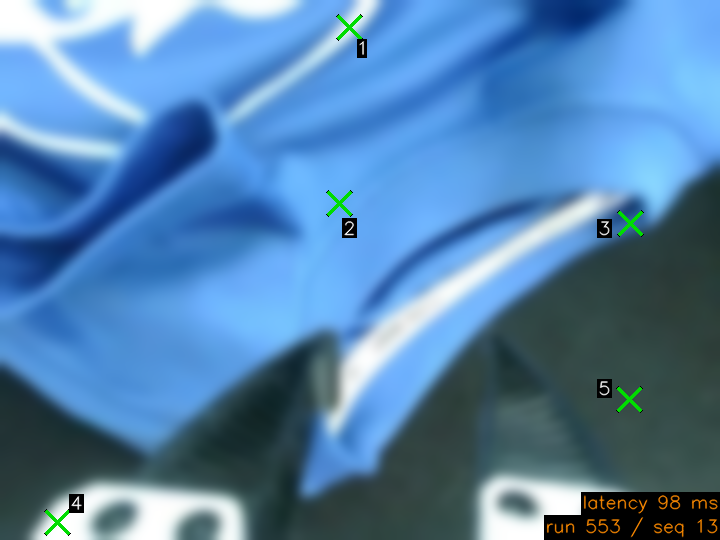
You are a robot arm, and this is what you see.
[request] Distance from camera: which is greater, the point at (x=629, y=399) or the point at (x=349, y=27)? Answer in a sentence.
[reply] Given the point at (x=629, y=399) and the point at (x=349, y=27), the farther one from the lens is the point at (x=629, y=399).
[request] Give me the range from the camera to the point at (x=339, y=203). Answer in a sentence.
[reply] From the viewpoint of this photo, the point at (x=339, y=203) is 152 millimeters away.
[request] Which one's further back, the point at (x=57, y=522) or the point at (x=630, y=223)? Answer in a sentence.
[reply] When the point at (x=57, y=522) and the point at (x=630, y=223) are compared by camera distance, the farther is the point at (x=630, y=223).
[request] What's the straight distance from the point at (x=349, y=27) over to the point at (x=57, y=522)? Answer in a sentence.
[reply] The actual distance between the point at (x=349, y=27) and the point at (x=57, y=522) is close to 132 millimeters.
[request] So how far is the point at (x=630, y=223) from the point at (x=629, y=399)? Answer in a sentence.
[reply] As the crow flies, the point at (x=630, y=223) to the point at (x=629, y=399) is 64 millimeters.
